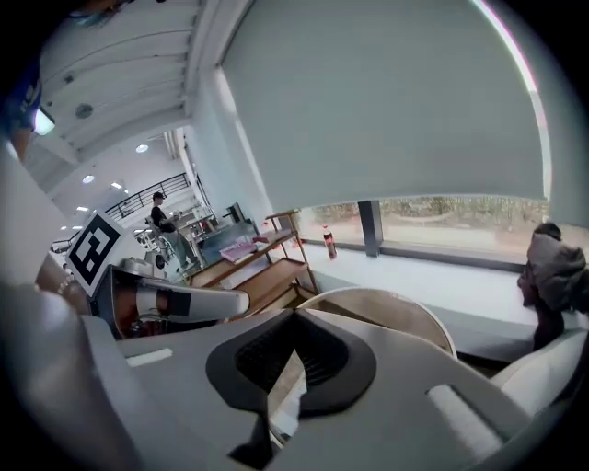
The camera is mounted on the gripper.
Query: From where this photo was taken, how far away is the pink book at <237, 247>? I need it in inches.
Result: 32.8
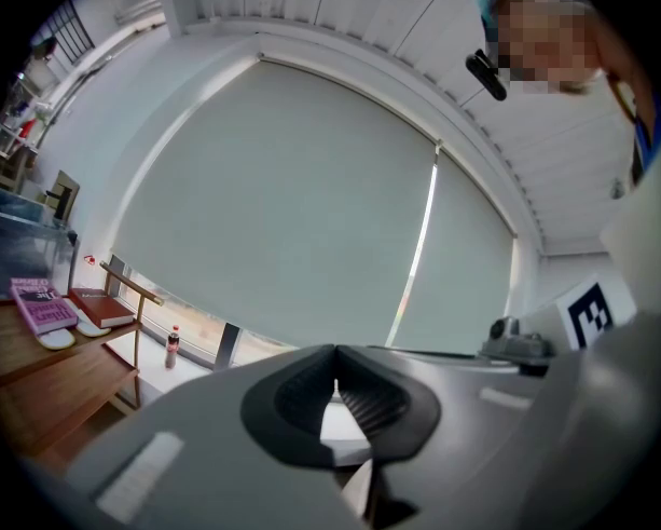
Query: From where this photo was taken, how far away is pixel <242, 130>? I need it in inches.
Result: 28.0
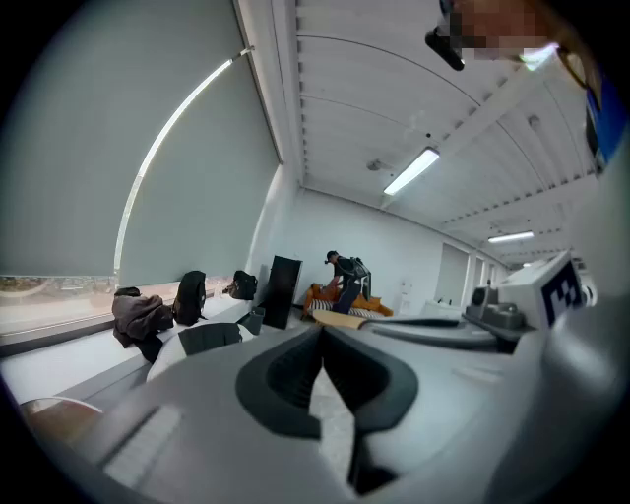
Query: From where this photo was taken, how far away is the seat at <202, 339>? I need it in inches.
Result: 28.4
